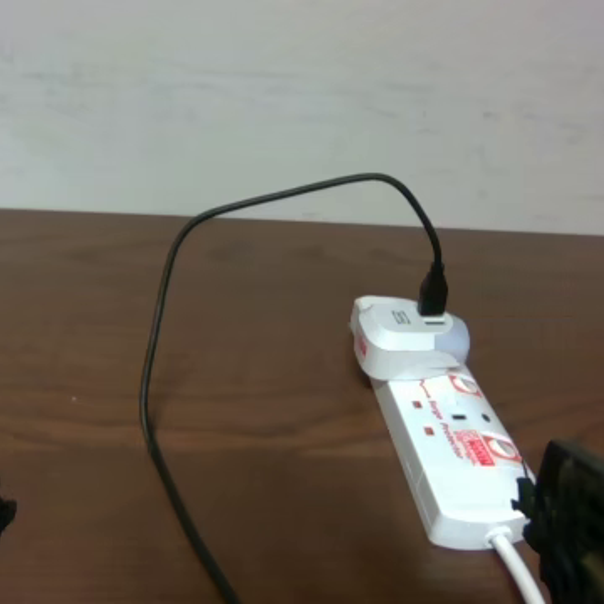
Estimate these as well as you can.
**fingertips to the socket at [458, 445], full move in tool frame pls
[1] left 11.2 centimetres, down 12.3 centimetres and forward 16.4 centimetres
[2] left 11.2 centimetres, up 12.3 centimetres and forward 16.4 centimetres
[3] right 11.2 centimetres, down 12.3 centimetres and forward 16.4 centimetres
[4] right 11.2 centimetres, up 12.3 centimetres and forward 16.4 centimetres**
[3]

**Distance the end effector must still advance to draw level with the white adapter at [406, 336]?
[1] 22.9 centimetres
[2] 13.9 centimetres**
[1]

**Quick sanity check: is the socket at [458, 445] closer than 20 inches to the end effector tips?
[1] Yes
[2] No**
[1]

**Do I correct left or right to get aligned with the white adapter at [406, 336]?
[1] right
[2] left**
[1]

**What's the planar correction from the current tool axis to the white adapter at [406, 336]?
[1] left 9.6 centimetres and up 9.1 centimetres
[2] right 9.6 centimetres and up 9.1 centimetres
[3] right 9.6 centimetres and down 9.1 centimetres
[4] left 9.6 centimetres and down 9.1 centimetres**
[3]

